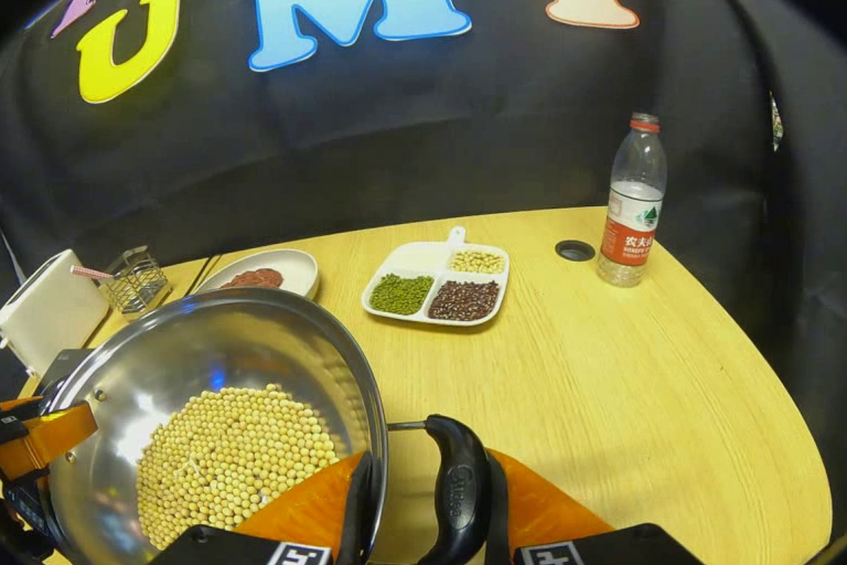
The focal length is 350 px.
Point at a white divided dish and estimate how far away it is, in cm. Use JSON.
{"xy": [417, 257], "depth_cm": 46.4}
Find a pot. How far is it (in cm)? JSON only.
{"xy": [246, 338], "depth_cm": 23.9}
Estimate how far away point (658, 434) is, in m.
0.22
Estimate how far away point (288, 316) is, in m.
0.21
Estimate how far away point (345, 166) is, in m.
0.53
